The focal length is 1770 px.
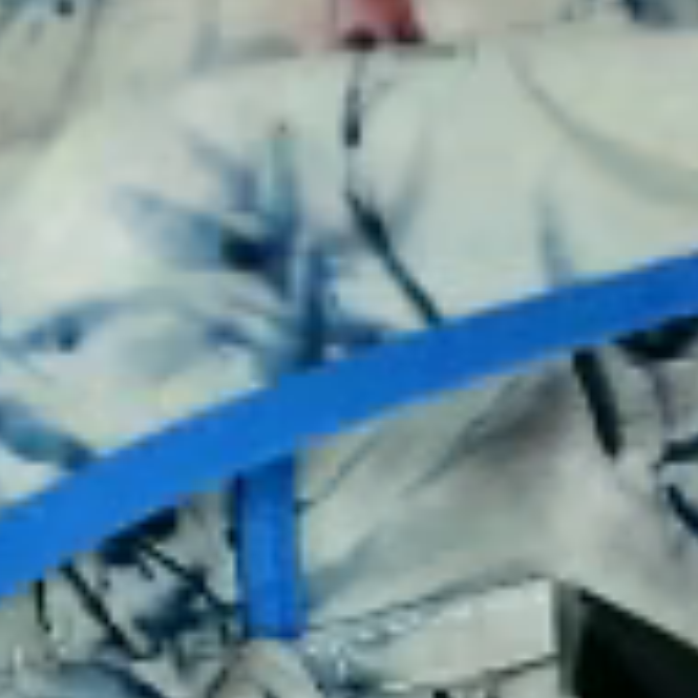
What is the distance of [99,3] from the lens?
0.26 meters

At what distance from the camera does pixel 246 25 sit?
268mm

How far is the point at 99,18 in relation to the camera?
0.840ft

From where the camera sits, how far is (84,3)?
10.04 inches
